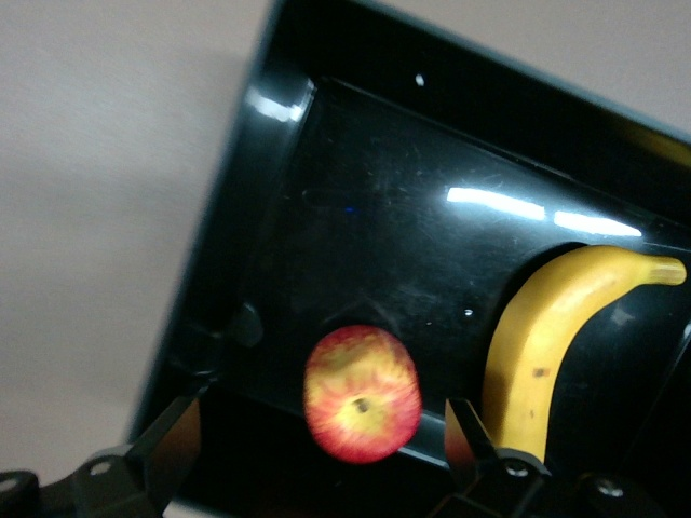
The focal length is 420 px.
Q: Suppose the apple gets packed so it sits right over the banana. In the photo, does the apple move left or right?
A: right
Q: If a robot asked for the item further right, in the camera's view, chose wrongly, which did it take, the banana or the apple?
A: the apple
